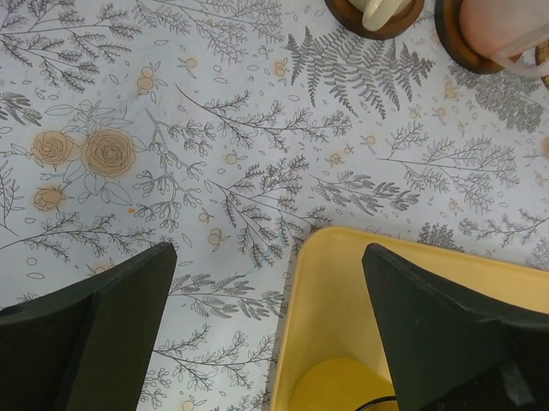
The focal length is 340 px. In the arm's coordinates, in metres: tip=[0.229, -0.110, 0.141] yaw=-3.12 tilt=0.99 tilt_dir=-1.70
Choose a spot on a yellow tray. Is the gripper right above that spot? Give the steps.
Yellow tray: pixel (330, 321)
Going straight down, the gripper lands at: (233, 247)
Offset right in the picture ≈ 0.086 m
Offset up in the picture ≈ -0.064 m
Picture right, in the arm's axes = (cos(yaw), sin(yaw)) = (cos(-3.12), sin(-3.12)) = (-1.000, -0.022)
Picture up, in the arm's axes = (-sin(yaw), cos(yaw)) = (0.022, -1.000)
Move = offset right × picture right + offset up × picture up = 0.086 × (-1.000, -0.022) + (-0.064) × (0.022, -1.000) = (-0.087, 0.062) m
Goal = tip + move = (0.229, -0.110) + (-0.087, 0.062) = (0.142, -0.048) m
Distance to move = √((-0.087)² + 0.062²) = 0.107 m
Lined up (within 0.02 m)? 0.107 ≥ 0.02, so no
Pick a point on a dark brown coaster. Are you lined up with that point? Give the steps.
Dark brown coaster: pixel (347, 14)
Going straight down, the gripper lands at: (233, 247)
Offset right in the picture ≈ 0.102 m
Offset up in the picture ≈ 0.218 m
Picture right, in the arm's axes = (cos(yaw), sin(yaw)) = (cos(-3.12), sin(-3.12)) = (-1.000, -0.022)
Picture up, in the arm's axes = (-sin(yaw), cos(yaw)) = (0.022, -1.000)
Move = offset right × picture right + offset up × picture up = 0.102 × (-1.000, -0.022) + 0.218 × (0.022, -1.000) = (-0.097, -0.220) m
Goal = tip + move = (0.229, -0.110) + (-0.097, -0.220) = (0.132, -0.330) m
Distance to move = √((-0.097)² + (-0.220)²) = 0.240 m
Lined up (within 0.02 m)? 0.240 ≥ 0.02, so no
